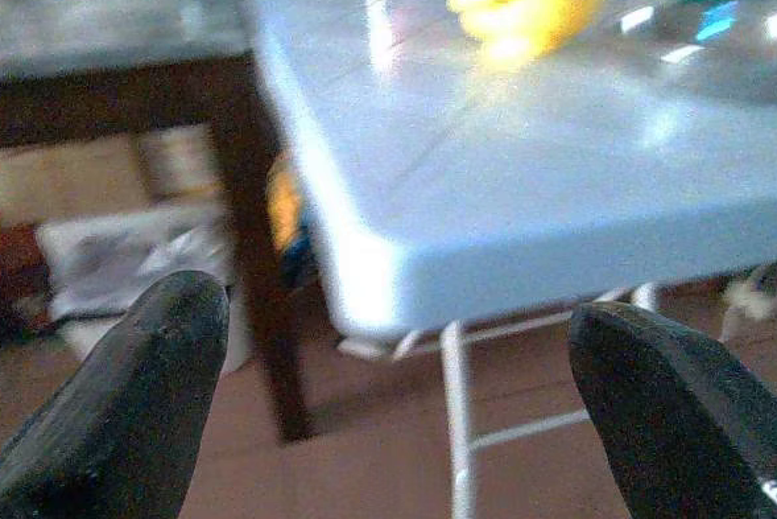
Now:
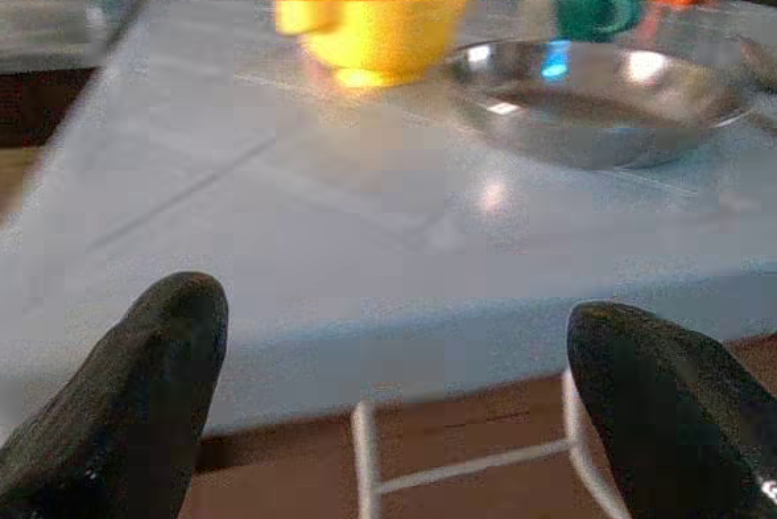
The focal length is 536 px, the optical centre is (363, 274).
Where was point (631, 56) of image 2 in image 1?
[766, 11]
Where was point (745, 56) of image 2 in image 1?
out of view
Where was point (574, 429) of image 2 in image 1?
hidden
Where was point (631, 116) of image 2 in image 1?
out of view
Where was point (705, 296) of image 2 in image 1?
out of view
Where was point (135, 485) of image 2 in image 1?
on the gripper
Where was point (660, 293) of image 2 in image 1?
out of view
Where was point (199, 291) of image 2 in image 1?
on the gripper
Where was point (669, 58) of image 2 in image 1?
out of view
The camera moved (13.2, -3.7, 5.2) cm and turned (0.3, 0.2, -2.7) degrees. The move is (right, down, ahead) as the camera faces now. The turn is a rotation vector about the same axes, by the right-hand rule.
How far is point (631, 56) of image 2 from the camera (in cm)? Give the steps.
In image 1: (766, 11)
Lens distortion: small
Corrected for the turn = (766, 11) rotated by (-0.3, -0.2, 2.7) degrees = (774, 34)
Disparity in x = 774 - 631 = 143 px
Pixels from centre = 774 - 363 = 411 px
Depth = (focal length * move right - pixels from centre * move ahead) / disparity = (536 * 13.2 - 411 * 5.2) / 143 = (7075.2 - 2137.2) / 143 = 4938 / 143 = 34.5 cm
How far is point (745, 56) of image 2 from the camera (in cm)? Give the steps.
In image 1: out of view, so can't triangulate
Depth by eye ≈ 38.9 cm
